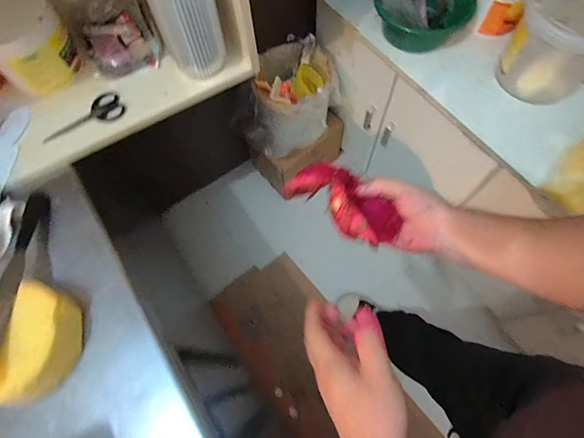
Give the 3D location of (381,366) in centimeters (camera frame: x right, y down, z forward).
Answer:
(7.0, 11.6, 27.4)

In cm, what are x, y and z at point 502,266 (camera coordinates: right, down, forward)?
(22.6, 5.1, 37.4)

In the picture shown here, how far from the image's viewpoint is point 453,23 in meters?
0.917

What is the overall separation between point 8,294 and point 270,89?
829 millimetres

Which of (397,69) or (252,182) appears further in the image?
(252,182)

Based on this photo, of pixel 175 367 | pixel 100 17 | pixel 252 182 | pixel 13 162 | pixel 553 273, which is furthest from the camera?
pixel 252 182

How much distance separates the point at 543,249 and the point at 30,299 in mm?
621

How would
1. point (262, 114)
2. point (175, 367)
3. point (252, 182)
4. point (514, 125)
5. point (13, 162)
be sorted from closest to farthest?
1. point (175, 367)
2. point (13, 162)
3. point (514, 125)
4. point (262, 114)
5. point (252, 182)

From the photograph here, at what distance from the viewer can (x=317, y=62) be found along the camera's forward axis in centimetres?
114.2

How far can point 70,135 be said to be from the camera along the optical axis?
636 mm

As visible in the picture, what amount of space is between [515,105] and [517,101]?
1.4 cm

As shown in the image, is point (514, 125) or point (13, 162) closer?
point (13, 162)

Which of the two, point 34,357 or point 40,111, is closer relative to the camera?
point 34,357

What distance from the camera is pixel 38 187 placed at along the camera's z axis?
1.982ft

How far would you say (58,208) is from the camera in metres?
0.600

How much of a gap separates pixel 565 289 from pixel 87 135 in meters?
0.744

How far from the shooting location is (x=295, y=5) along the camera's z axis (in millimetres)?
1064

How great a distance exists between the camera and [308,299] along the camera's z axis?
4.349 ft

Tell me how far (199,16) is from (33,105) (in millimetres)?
371

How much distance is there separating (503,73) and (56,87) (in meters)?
0.966

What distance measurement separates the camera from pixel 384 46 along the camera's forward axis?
2.976ft

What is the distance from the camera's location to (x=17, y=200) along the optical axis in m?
0.588

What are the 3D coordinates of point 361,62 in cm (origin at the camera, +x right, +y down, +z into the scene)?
(22.0, -49.4, 109.7)
